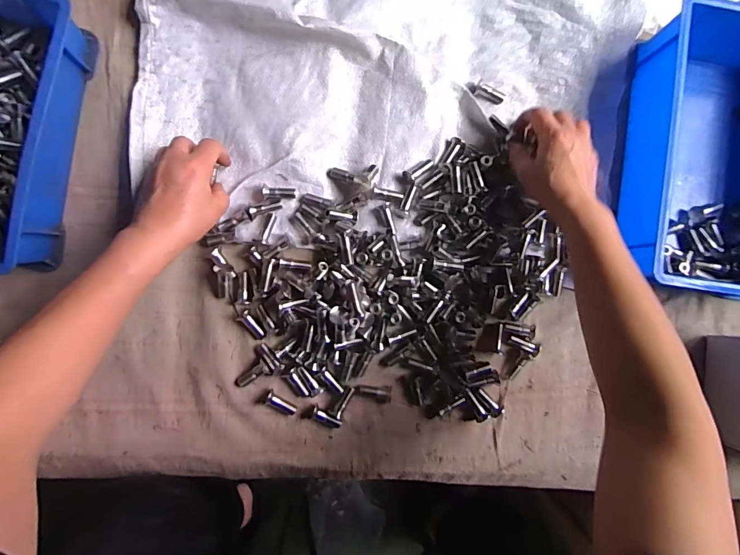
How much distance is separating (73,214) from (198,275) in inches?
5.42

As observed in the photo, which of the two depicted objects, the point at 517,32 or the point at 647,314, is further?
the point at 517,32

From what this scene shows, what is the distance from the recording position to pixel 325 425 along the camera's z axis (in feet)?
1.487

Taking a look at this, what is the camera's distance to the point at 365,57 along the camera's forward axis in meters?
0.460

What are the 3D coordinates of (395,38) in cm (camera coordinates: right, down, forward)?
(2.8, -26.6, 46.5)

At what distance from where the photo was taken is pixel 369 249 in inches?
17.54

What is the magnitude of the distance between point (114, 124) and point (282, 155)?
178 mm

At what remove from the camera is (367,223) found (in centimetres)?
46.4

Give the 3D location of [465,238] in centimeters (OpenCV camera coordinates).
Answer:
(10.5, -4.3, 45.8)

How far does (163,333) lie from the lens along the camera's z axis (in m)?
0.441

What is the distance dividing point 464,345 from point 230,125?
351 millimetres

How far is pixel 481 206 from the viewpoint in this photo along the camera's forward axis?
0.465 m

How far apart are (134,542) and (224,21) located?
503 mm

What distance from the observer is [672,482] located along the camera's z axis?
26.5 cm

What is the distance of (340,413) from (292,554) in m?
0.252

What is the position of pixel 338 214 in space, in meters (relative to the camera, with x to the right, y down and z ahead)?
(-0.034, -0.067, 0.448)

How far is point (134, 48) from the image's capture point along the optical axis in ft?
1.444

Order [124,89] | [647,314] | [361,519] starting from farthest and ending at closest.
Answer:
[361,519]
[124,89]
[647,314]

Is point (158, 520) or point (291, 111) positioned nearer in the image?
point (158, 520)

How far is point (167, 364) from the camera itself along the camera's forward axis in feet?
1.448

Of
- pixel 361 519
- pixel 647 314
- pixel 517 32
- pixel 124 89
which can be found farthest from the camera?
pixel 361 519

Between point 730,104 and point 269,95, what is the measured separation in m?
0.560

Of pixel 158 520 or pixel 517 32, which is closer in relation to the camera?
pixel 158 520
